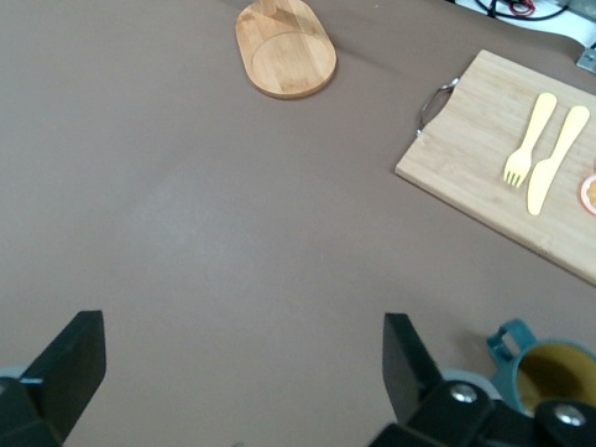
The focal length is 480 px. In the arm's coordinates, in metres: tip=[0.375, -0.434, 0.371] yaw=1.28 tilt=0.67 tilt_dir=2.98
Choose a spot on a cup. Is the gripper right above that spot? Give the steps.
Cup: pixel (548, 369)
Spot straight below the gripper: (305, 423)
Error right in the image ≈ 0.233 m
Error up in the image ≈ 0.036 m
Image right, in the arm's axes = (cos(yaw), sin(yaw)) = (cos(1.28), sin(1.28)) = (0.287, 0.958)
Image up, in the arm's axes = (-sin(yaw), cos(yaw)) = (-0.958, 0.287)
Move = error right × image right + error up × image up = 0.233 × (0.287, 0.958) + 0.036 × (-0.958, 0.287) = (0.032, 0.234) m
Target = tip + move = (0.375, -0.434) + (0.032, 0.234) = (0.407, -0.200) m
Distance to move = √(0.032² + 0.234²) = 0.236 m
Lined up (within 0.02 m)? 0.236 ≥ 0.02, so no
